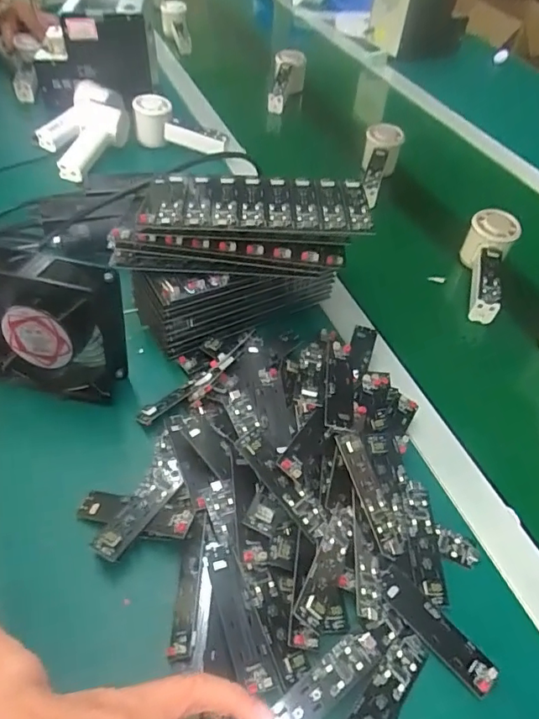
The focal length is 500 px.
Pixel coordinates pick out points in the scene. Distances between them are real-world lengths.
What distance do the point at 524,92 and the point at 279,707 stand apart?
143.0cm

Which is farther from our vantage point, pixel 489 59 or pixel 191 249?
pixel 489 59

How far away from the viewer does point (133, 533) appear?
1.185 ft

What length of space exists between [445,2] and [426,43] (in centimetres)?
8.2

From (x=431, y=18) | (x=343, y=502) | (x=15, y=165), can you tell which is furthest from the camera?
(x=431, y=18)

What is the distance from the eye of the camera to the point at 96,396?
46.0 centimetres

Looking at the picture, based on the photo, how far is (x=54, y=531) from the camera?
43.9 cm

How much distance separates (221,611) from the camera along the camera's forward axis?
33.5cm

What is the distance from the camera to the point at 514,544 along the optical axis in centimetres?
40.3

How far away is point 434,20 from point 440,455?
1125 millimetres

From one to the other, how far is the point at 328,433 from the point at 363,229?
0.621 ft

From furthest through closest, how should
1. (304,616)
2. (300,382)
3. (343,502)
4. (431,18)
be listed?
(431,18) > (300,382) > (343,502) > (304,616)

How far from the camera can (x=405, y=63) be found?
118.5 centimetres

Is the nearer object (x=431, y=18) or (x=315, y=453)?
(x=315, y=453)

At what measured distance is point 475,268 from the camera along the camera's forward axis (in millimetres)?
611

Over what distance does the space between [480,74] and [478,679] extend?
1.328m

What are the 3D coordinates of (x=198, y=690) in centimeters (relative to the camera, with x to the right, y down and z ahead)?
(-3.5, 16.2, 24.8)

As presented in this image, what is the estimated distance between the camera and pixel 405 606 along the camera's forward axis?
0.355 m

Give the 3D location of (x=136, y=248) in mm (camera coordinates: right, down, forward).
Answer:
(-125, -105, 474)

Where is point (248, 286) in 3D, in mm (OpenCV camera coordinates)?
(-20, -72, 492)

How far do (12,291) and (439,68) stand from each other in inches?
47.20

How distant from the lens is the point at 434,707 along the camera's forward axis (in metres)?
0.320

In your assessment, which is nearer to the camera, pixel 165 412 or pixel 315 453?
pixel 315 453
